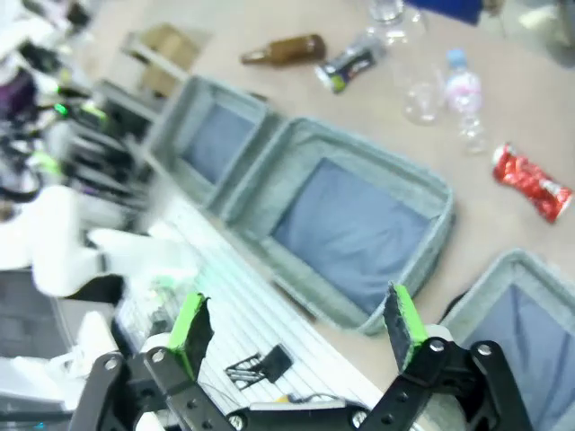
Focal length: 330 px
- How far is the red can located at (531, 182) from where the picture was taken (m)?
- about 0.342m
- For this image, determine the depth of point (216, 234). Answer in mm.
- about 849mm
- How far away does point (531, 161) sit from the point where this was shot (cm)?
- about 37.0cm
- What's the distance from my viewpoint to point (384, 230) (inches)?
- about 18.5in
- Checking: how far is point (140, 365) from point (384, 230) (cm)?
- about 42.2cm
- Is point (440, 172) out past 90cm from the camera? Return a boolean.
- false
